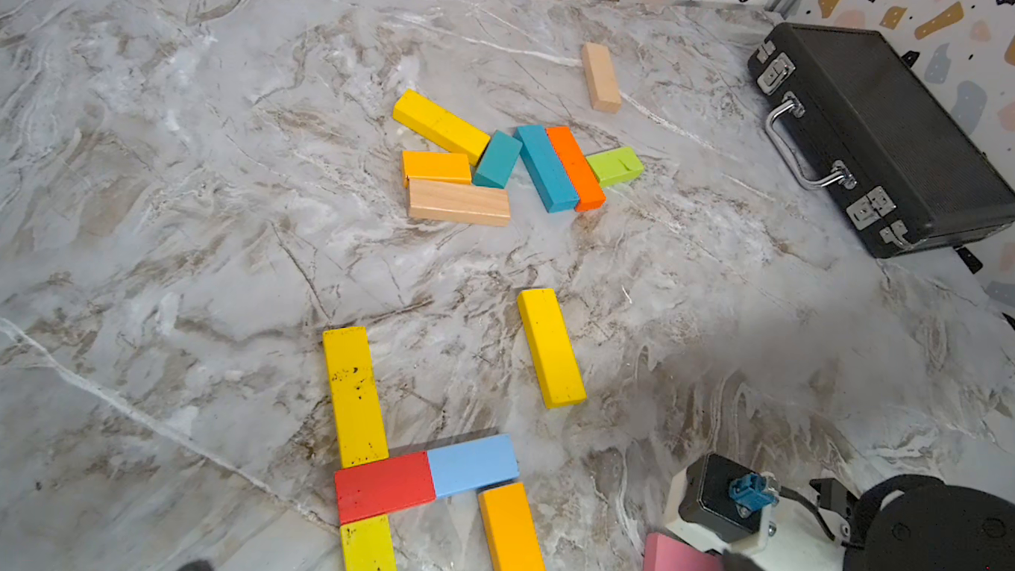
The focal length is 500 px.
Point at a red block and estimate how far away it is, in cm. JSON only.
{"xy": [378, 487], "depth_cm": 31.3}
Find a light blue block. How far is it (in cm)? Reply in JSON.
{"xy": [467, 465], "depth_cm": 33.4}
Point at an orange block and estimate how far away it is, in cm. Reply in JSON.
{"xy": [561, 139], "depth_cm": 50.0}
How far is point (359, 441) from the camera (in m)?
0.323
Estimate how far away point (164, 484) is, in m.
0.298
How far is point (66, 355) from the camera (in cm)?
31.5
